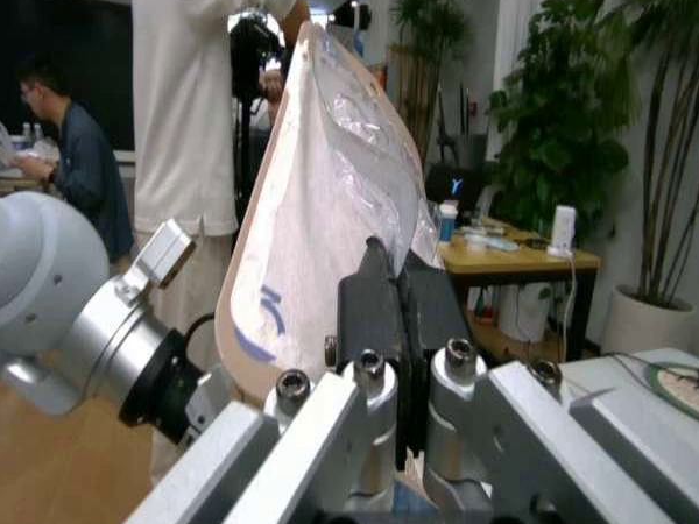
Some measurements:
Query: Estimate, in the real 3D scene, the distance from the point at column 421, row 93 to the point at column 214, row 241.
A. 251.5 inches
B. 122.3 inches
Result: B.
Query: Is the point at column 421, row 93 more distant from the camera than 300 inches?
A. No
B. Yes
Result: A.
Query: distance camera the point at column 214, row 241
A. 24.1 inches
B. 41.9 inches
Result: B.
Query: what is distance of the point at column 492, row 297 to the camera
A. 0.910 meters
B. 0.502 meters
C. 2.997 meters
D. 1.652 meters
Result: C.
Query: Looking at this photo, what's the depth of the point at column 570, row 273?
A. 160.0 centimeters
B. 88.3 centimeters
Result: A.
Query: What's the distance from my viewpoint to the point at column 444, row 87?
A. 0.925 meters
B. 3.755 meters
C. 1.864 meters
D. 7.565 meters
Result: B.
